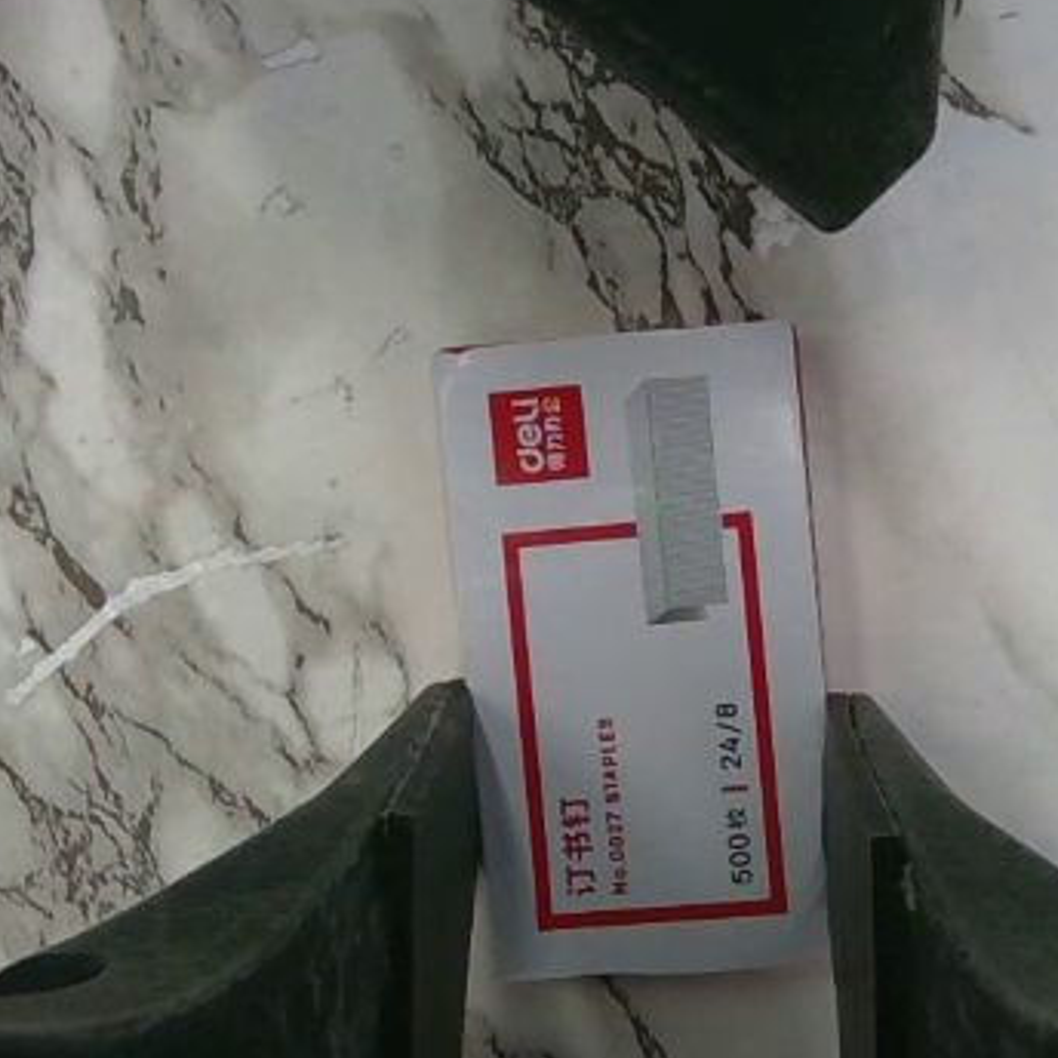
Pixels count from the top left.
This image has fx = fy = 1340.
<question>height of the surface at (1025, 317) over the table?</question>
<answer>0.0 cm.</answer>
